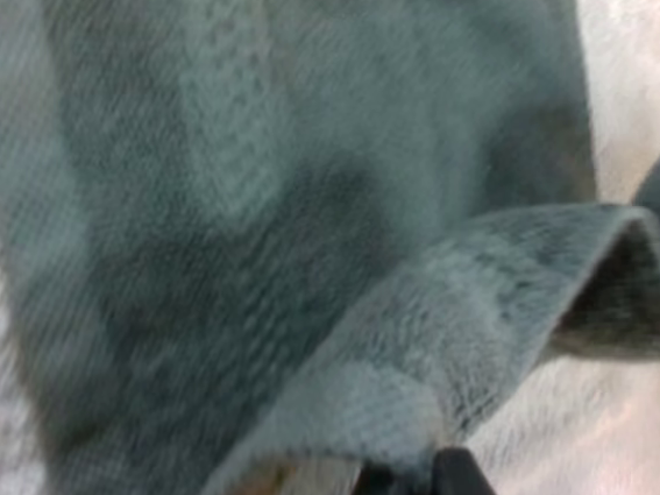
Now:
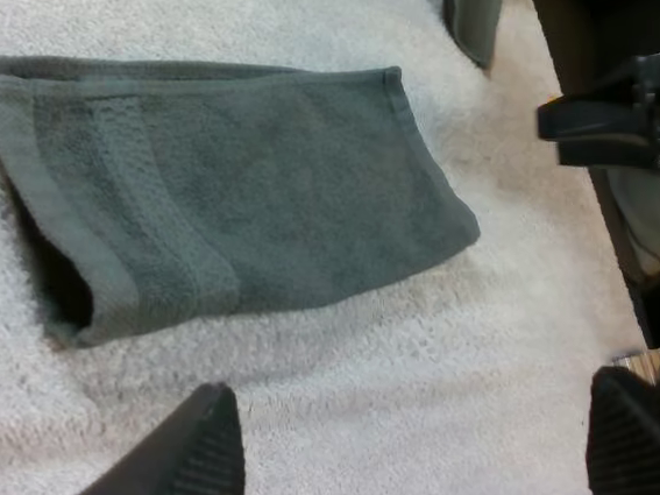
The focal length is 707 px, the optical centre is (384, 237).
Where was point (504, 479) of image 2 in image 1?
out of view
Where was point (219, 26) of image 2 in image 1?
out of view
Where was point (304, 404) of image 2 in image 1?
out of view
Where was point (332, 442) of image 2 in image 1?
out of view
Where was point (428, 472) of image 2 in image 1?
out of view
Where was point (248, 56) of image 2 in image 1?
out of view
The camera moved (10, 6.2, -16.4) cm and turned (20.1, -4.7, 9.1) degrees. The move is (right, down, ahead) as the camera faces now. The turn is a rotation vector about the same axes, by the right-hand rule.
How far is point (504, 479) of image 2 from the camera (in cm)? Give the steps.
Match in image 1: out of view, so can't triangulate
Depth: about 39.6 cm
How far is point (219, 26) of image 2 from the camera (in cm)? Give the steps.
Match in image 1: out of view, so can't triangulate
Depth: about 35.6 cm
